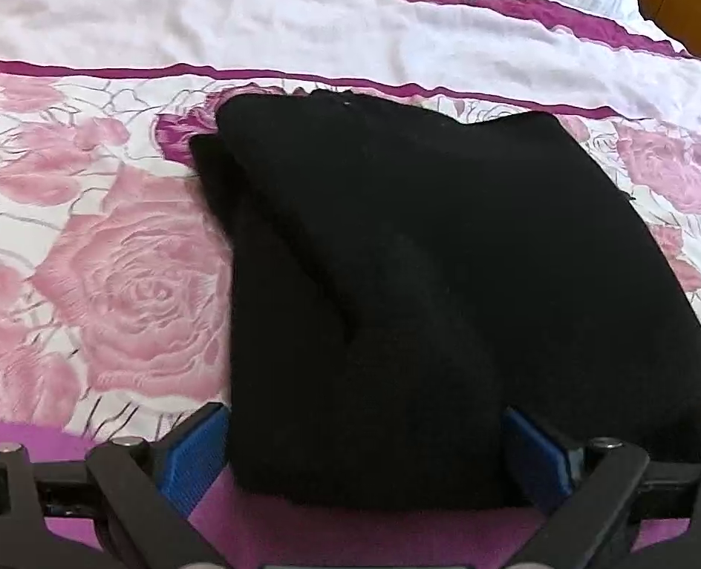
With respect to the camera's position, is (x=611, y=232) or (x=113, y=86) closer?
(x=611, y=232)

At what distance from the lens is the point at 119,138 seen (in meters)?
0.296

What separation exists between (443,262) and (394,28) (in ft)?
1.125

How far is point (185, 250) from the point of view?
24.3 cm

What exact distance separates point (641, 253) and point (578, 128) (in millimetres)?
226

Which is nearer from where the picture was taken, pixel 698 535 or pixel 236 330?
pixel 698 535

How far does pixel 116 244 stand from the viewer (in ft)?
0.778

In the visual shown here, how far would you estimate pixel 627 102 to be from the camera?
0.469 metres

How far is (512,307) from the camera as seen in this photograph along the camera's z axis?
190 mm

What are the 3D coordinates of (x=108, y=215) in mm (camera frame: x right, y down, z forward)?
(-116, -33, 249)

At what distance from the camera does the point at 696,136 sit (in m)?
0.456

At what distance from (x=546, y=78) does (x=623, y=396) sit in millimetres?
378

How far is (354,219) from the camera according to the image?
193mm

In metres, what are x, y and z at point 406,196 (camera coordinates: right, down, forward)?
(0.022, -0.034, 0.214)

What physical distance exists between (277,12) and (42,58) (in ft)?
0.664

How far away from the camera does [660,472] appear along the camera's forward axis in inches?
3.42

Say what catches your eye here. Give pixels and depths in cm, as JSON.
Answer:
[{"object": "rose-printed bedspread", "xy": [86, 277], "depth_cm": 22.1}, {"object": "folded black garment", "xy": [413, 292], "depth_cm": 16.7}]

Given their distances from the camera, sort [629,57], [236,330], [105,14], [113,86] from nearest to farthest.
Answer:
[236,330], [113,86], [105,14], [629,57]
